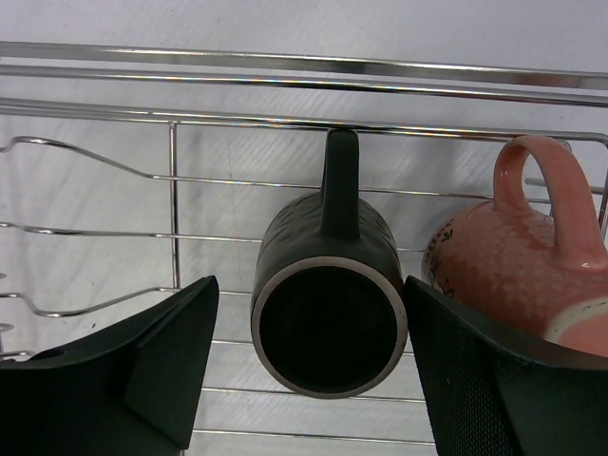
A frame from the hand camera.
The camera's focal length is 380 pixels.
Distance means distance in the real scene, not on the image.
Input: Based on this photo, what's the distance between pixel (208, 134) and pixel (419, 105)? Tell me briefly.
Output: roughly 11.5 centimetres
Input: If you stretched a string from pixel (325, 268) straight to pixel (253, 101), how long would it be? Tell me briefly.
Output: Around 12.5 centimetres.
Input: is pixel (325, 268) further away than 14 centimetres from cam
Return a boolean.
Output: false
